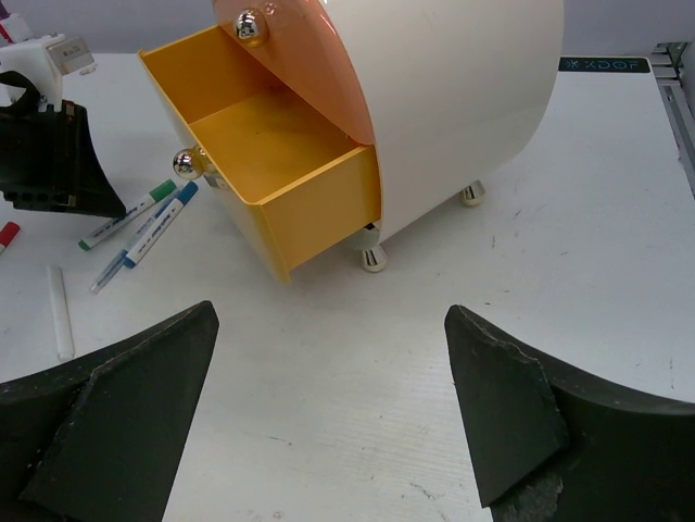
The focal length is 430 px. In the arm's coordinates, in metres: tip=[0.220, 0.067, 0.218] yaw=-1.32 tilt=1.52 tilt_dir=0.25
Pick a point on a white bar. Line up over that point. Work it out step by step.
White bar: pixel (59, 303)
Spot straight below the gripper: (375, 454)
Gap right in the picture ≈ -0.317 m
Gap up in the picture ≈ 0.147 m
Picture right, in the arm's axes = (cos(yaw), sin(yaw)) = (cos(-1.32), sin(-1.32)) = (0.248, -0.969)
Picture up, in the arm's axes = (-sin(yaw), cos(yaw)) = (0.969, 0.248)
Move = gap right × picture right + gap up × picture up = -0.317 × (0.248, -0.969) + 0.147 × (0.969, 0.248) = (0.064, 0.344) m
Goal = tip + move = (0.220, 0.067) + (0.064, 0.344) = (0.284, 0.411) m
Distance to move = √(0.064² + 0.344²) = 0.350 m
Lined up before moving (within 0.02 m)? 0.350 ≥ 0.02, so no
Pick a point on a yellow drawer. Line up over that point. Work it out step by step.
Yellow drawer: pixel (300, 189)
Spot straight below the gripper: (375, 454)
Gap right in the picture ≈ -0.027 m
Gap up in the picture ≈ 0.104 m
Picture right, in the arm's axes = (cos(yaw), sin(yaw)) = (cos(-1.32), sin(-1.32)) = (0.248, -0.969)
Picture up, in the arm's axes = (-sin(yaw), cos(yaw)) = (0.969, 0.248)
Move = gap right × picture right + gap up × picture up = -0.027 × (0.248, -0.969) + 0.104 × (0.969, 0.248) = (0.094, 0.052) m
Goal = tip + move = (0.220, 0.067) + (0.094, 0.052) = (0.314, 0.119) m
Distance to move = √(0.094² + 0.052²) = 0.107 m
Lined up before moving (within 0.02 m)? 0.107 ≥ 0.02, so no
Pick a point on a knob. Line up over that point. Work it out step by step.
Knob: pixel (252, 32)
Spot straight below the gripper: (375, 454)
Gap right in the picture ≈ -0.055 m
Gap up in the picture ≈ 0.204 m
Picture right, in the arm's axes = (cos(yaw), sin(yaw)) = (cos(-1.32), sin(-1.32)) = (0.248, -0.969)
Picture up, in the arm's axes = (-sin(yaw), cos(yaw)) = (0.969, 0.248)
Move = gap right × picture right + gap up × picture up = -0.055 × (0.248, -0.969) + 0.204 × (0.969, 0.248) = (0.184, 0.104) m
Goal = tip + move = (0.220, 0.067) + (0.184, 0.104) = (0.404, 0.171) m
Distance to move = √(0.184² + 0.104²) = 0.211 m
Lined up before moving (within 0.02 m)? 0.211 ≥ 0.02, so no
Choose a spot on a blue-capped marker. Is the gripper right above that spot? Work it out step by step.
Blue-capped marker: pixel (175, 207)
Spot straight below the gripper: (375, 454)
Gap right in the picture ≈ -0.216 m
Gap up in the picture ≈ 0.261 m
Picture right, in the arm's axes = (cos(yaw), sin(yaw)) = (cos(-1.32), sin(-1.32)) = (0.248, -0.969)
Picture up, in the arm's axes = (-sin(yaw), cos(yaw)) = (0.969, 0.248)
Move = gap right × picture right + gap up × picture up = -0.216 × (0.248, -0.969) + 0.261 × (0.969, 0.248) = (0.199, 0.274) m
Goal = tip + move = (0.220, 0.067) + (0.199, 0.274) = (0.419, 0.341) m
Distance to move = √(0.199² + 0.274²) = 0.339 m
Lined up (within 0.02 m)? 0.339 ≥ 0.02, so no
